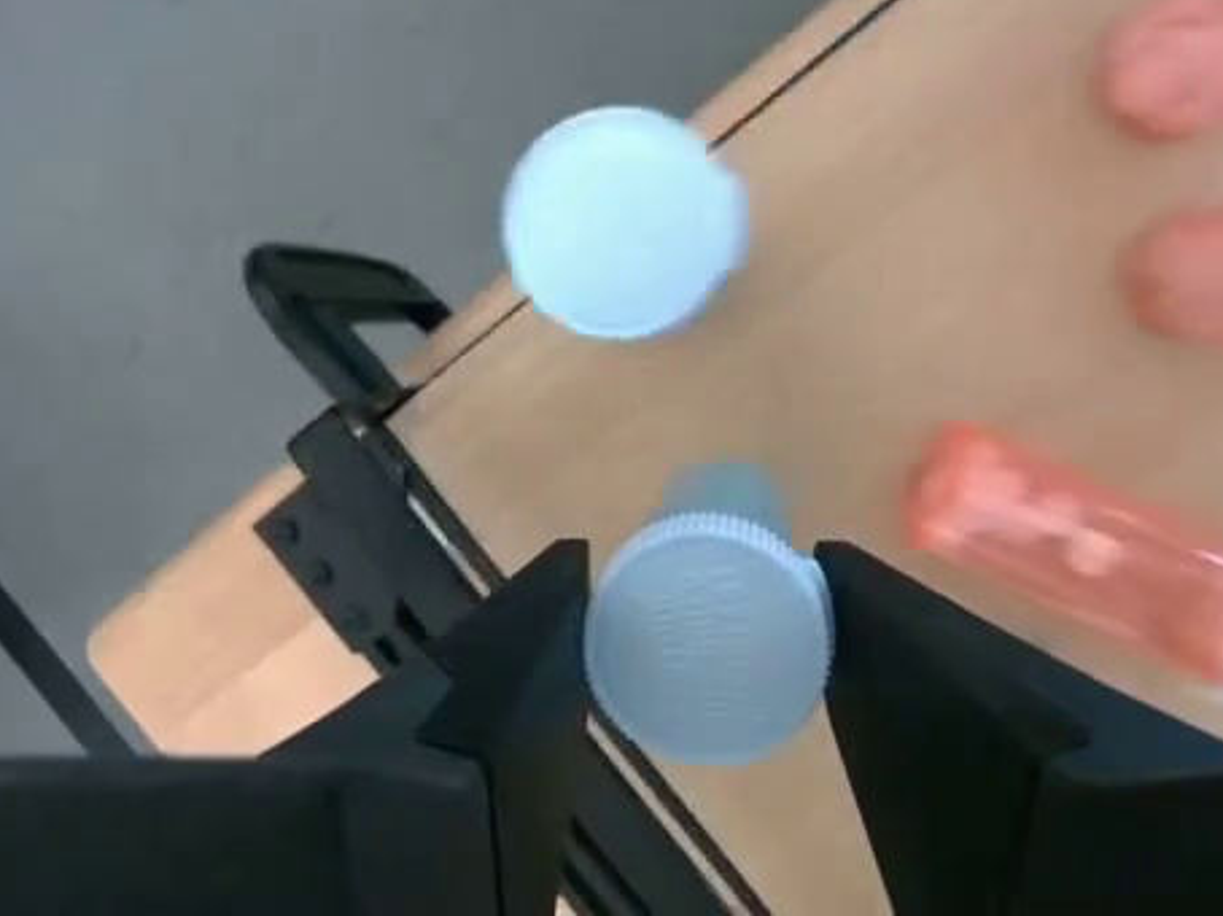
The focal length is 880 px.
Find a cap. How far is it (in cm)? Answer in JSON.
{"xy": [707, 629], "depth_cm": 8.8}
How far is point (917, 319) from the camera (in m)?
0.151
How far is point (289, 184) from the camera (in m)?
1.182
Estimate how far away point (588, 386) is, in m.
0.160
